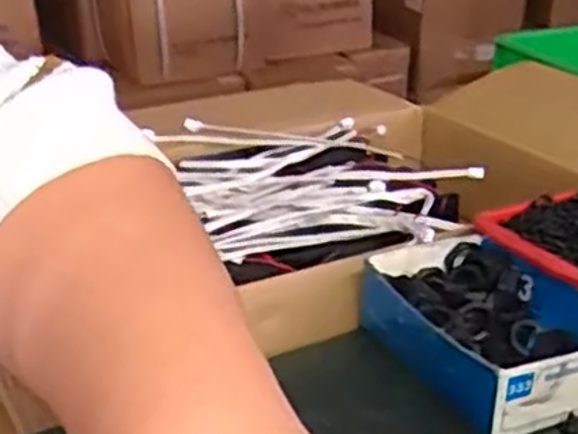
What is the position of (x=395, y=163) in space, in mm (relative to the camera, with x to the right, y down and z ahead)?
(96, -47, 799)

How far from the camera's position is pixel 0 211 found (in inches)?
10.73

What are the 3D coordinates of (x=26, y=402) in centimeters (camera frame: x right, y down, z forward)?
(-23.7, 16.8, 80.3)

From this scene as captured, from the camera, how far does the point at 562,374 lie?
1.610 ft

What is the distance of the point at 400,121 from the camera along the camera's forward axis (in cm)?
91.1

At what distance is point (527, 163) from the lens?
80.7 cm

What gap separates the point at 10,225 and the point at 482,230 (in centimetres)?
42.4

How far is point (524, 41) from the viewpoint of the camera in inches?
48.92

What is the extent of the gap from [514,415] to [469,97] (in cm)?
57.4

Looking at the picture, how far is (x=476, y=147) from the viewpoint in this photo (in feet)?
2.842

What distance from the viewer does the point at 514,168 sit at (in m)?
0.806

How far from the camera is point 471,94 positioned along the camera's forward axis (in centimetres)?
100.1

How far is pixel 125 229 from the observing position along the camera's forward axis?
25.7 centimetres

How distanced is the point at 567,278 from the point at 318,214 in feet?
0.660

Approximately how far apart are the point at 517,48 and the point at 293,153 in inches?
21.55

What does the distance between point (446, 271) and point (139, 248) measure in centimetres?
40.2

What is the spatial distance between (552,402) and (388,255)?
152 mm

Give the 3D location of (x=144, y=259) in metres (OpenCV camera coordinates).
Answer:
(-0.039, 0.012, 0.243)
